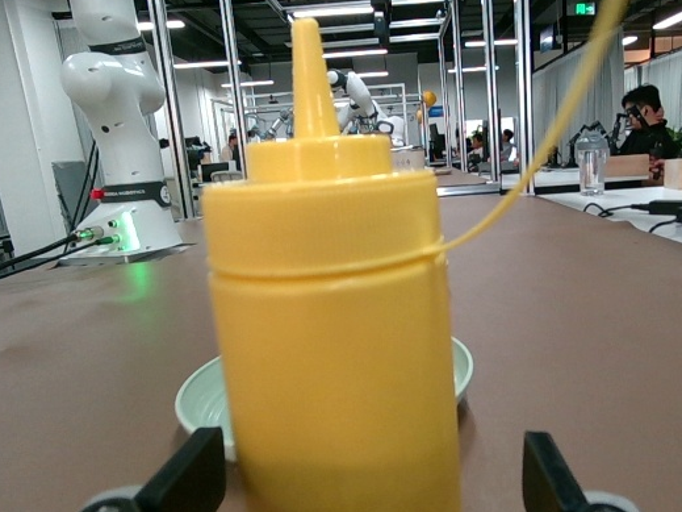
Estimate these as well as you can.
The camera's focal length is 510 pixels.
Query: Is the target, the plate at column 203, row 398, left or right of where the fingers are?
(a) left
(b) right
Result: (a)
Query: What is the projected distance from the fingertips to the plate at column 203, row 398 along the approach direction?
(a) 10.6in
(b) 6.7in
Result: (b)
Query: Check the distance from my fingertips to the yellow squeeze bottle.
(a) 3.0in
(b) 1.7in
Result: (a)
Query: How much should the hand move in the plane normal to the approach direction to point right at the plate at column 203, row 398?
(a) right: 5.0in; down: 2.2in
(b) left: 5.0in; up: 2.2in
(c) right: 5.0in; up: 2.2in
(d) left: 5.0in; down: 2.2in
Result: (d)
